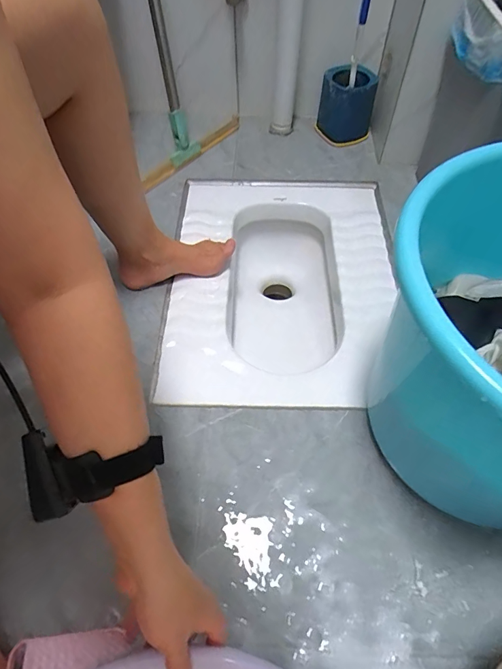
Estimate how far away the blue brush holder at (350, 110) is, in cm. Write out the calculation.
Endpoints: (349, 65), (337, 145)
Physical span ≈ 19.0 cm
Span in the image = sqrt((349 - 337)^2 + (145 - 65)^2) = 81 px
Focal length ≈ 400 px
Depth = focal length * physical span / span in the image = 400 * 19.0 / 81 = 93.8 cm
